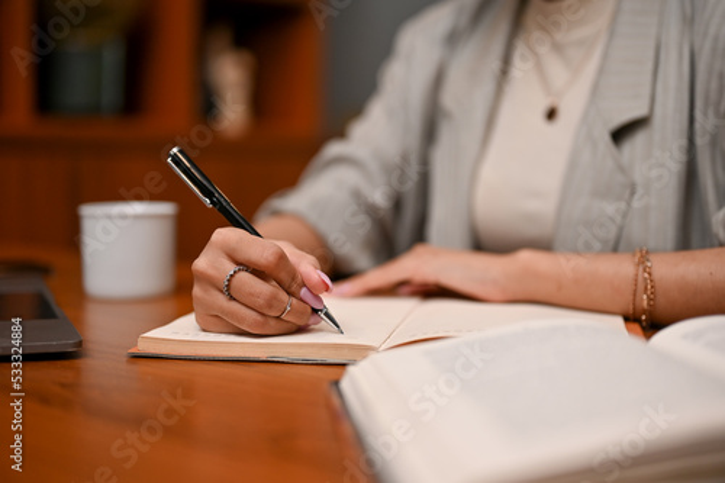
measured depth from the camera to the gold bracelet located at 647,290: 70.0 centimetres
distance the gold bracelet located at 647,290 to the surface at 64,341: 34.6 centimetres
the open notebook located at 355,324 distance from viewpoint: 67.5 centimetres
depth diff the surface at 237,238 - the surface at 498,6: -36.6 centimetres
